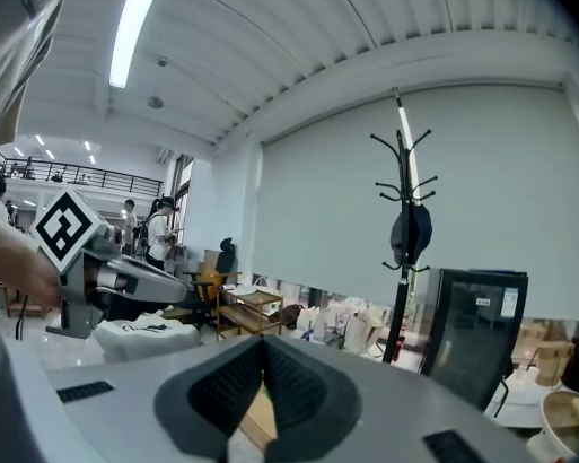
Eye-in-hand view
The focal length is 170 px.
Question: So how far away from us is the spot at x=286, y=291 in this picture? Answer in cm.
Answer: Roughly 223.2 cm from the viewpoint.

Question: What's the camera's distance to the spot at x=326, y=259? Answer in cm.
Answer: Maybe 153.7 cm.

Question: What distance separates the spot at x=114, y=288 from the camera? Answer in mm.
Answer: Around 123 mm.

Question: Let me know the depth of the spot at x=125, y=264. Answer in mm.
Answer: 136 mm from the camera.

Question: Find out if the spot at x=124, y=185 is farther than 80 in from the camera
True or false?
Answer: True

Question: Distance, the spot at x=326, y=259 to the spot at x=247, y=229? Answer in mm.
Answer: roughly 1081 mm

